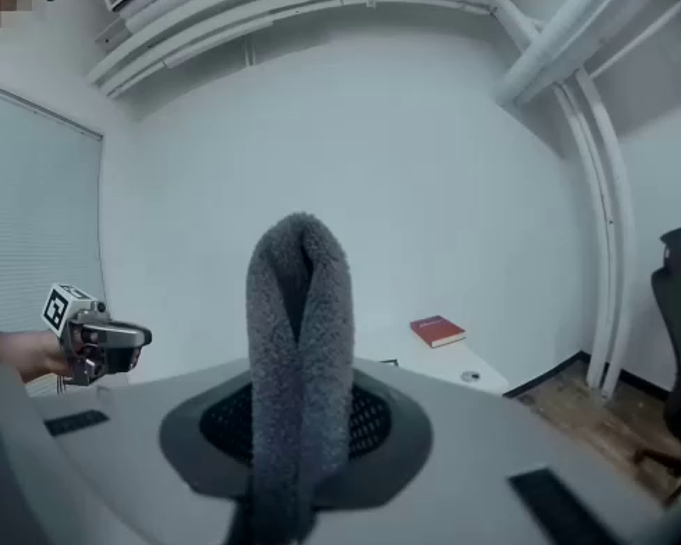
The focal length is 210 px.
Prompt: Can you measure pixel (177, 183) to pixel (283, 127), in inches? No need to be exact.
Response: Around 31 in

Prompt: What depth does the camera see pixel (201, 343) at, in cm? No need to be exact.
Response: Around 113 cm

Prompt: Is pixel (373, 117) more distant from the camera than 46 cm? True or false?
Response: True

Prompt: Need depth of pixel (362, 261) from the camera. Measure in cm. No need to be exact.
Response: Around 112 cm

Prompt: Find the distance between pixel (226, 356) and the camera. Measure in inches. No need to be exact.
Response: Around 45 in

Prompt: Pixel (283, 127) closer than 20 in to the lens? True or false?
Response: False

